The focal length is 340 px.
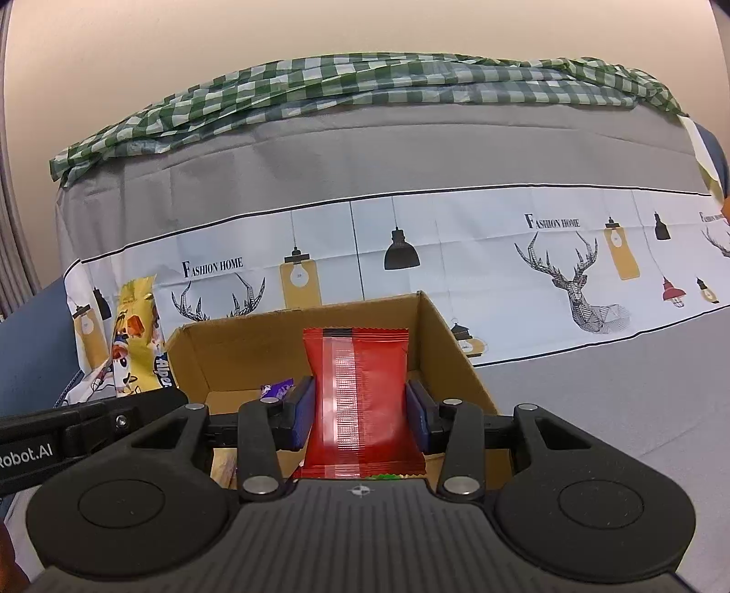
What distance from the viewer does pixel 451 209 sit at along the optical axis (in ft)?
1.786

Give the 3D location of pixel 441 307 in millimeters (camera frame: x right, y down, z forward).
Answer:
(127, 2, 536)

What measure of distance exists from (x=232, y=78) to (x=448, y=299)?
65.3 cm

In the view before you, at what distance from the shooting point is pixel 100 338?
49.5 centimetres

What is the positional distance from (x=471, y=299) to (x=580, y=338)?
7.64 inches

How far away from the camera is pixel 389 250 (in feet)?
1.798

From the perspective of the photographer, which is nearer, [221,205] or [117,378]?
[117,378]

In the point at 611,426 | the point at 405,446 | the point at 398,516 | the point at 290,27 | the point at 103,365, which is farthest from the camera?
the point at 290,27

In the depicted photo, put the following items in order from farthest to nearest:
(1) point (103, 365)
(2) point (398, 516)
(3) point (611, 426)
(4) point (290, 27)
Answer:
(4) point (290, 27) → (1) point (103, 365) → (3) point (611, 426) → (2) point (398, 516)

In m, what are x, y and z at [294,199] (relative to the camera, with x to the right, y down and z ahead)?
(-0.112, -0.176, 0.537)

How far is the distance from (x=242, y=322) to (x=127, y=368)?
225 mm

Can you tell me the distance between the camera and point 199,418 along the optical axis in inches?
3.25

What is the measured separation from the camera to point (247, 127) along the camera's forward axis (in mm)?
506

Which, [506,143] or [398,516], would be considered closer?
[398,516]

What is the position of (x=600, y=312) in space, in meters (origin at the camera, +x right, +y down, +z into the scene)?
(0.414, 0.010, 0.487)

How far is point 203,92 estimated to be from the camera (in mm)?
568

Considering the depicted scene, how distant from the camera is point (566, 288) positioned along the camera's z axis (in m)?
0.514

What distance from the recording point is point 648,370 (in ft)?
1.157

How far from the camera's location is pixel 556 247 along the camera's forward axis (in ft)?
1.754

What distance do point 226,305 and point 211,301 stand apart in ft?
0.103

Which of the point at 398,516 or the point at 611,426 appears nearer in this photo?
the point at 398,516

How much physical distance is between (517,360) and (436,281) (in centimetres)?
18.5

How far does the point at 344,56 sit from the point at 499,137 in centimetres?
37.9
